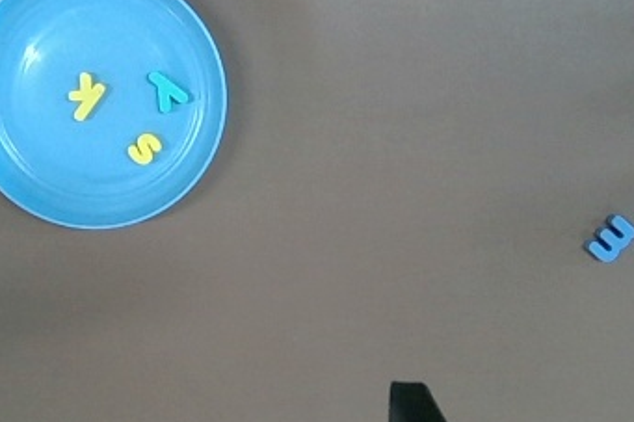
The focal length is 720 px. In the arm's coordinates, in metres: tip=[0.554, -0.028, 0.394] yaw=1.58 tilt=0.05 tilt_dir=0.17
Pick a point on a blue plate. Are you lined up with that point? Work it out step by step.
Blue plate: at (101, 21)
Spot straight below the gripper: (208, 141)
Offset right in the picture: about -0.078 m
Offset up in the picture: about 0.092 m
Picture right, in the arm's axes = (cos(yaw), sin(yaw)) = (cos(1.58), sin(1.58)) = (-0.009, 1.000)
Picture up, in the arm's axes = (-sin(yaw), cos(yaw)) = (-1.000, -0.009)
Move = offset right * picture right + offset up * picture up = -0.078 * (-0.009, 1.000) + 0.092 * (-1.000, -0.009) = (-0.091, -0.079) m
Goal = tip + move = (0.554, -0.028) + (-0.091, -0.079) = (0.463, -0.107) m
Length of the move = sqrt((-0.091)^2 + (-0.079)^2) = 0.121 m
Lined up (within 0.02 m)? 0.121 >= 0.02, so no
